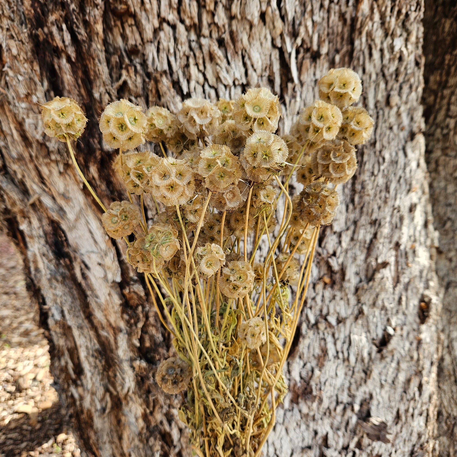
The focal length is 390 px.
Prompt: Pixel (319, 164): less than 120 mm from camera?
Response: No.

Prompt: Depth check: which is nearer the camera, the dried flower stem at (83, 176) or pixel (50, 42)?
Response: The dried flower stem at (83, 176).

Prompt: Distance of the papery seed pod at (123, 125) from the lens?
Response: 237 mm.

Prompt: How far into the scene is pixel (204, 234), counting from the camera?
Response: 272 mm.

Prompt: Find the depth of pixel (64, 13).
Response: 333 mm.

